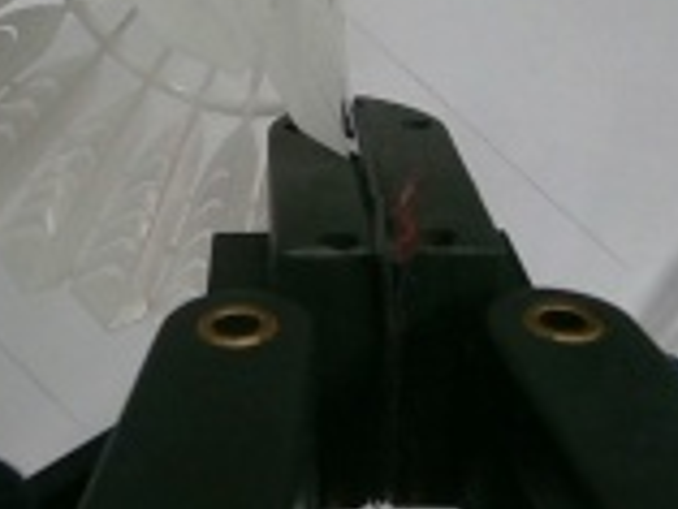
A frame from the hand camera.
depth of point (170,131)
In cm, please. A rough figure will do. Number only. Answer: 11
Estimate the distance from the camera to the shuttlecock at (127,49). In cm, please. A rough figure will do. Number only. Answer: 11
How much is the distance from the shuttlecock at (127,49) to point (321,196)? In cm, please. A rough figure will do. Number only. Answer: 3
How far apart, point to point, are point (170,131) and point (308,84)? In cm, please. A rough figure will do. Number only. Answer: 2
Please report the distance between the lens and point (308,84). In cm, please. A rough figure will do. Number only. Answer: 11
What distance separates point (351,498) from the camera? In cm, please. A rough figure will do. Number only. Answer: 9
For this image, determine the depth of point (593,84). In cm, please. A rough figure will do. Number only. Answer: 26
